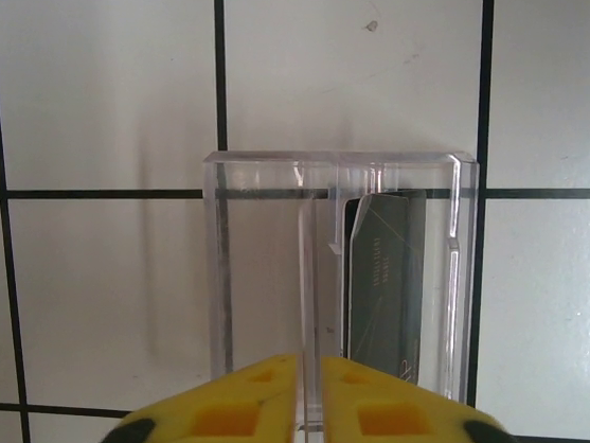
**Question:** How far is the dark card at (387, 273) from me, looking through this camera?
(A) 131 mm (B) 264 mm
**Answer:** A

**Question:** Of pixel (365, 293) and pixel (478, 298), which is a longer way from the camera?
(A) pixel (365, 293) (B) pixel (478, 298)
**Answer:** B

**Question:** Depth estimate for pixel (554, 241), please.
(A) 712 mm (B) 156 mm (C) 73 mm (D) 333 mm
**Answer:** B

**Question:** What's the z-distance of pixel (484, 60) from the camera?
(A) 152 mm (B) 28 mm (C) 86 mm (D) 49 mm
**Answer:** A

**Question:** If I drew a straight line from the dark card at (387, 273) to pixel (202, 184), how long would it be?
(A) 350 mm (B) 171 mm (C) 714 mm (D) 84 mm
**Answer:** D

